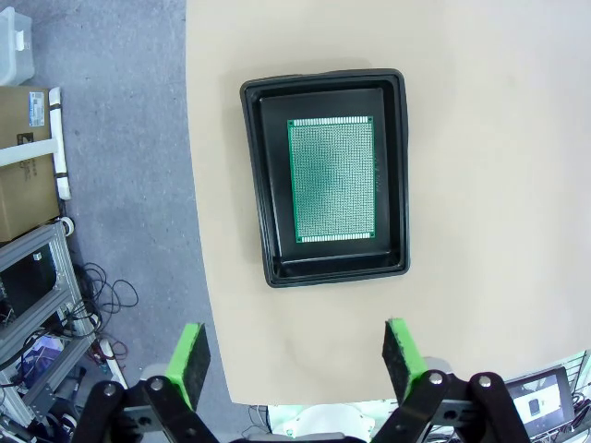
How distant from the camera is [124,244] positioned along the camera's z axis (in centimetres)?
129.1

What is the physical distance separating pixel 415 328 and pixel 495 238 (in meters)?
0.141

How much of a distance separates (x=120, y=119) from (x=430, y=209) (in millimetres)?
1216

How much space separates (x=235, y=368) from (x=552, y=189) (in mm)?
451

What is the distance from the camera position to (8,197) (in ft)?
2.918

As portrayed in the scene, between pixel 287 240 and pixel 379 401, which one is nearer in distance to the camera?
pixel 287 240

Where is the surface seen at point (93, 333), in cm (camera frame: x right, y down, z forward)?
(-96.0, 51.2, 131.7)

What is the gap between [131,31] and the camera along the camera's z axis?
3.321 feet

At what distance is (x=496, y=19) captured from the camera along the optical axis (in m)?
0.254

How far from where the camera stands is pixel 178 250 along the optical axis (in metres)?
1.290

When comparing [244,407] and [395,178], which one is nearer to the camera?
[395,178]

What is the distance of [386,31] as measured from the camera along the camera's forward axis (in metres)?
0.267

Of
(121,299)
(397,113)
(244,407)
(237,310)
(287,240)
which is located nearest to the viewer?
(397,113)

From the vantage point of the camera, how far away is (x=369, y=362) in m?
0.384

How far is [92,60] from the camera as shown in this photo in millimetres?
1042

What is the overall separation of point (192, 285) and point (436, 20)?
1.301 m

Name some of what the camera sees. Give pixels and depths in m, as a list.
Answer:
- green BCB (332,181): 0.312 m

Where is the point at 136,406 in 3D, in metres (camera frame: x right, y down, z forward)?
(-0.059, 0.067, 0.100)
